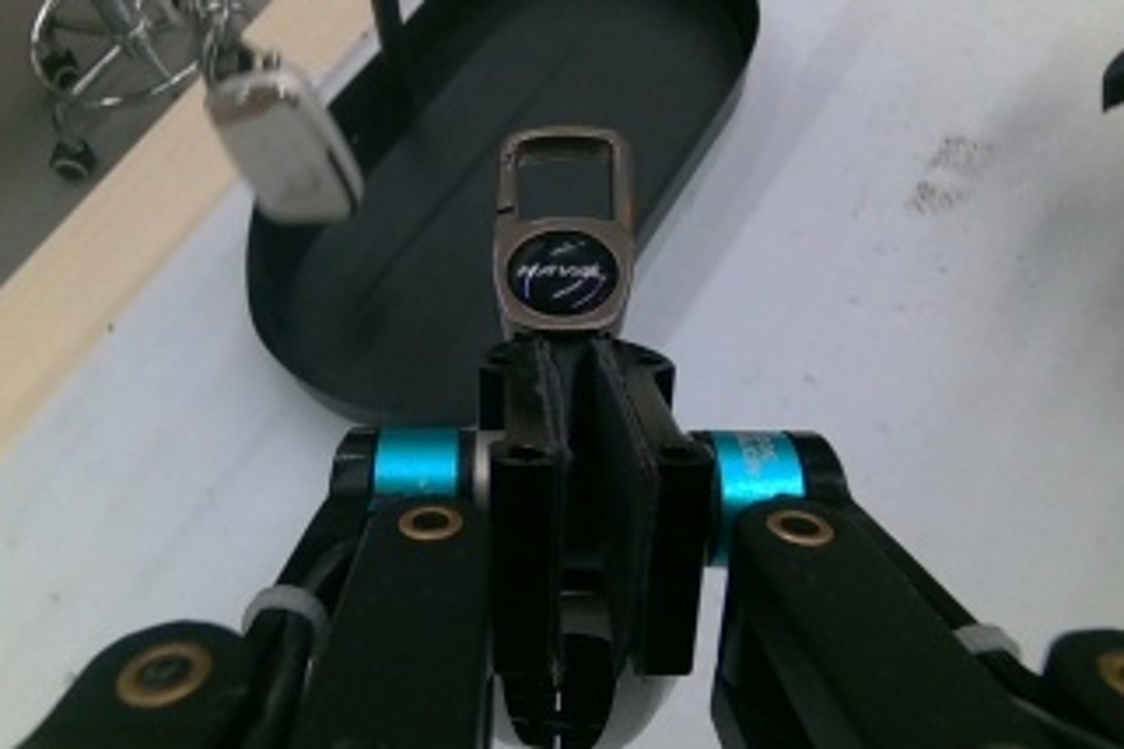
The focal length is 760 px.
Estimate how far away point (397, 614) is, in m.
0.060
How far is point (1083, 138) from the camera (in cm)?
34.3
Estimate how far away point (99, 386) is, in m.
0.334
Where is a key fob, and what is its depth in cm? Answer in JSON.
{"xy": [267, 113], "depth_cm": 24.9}
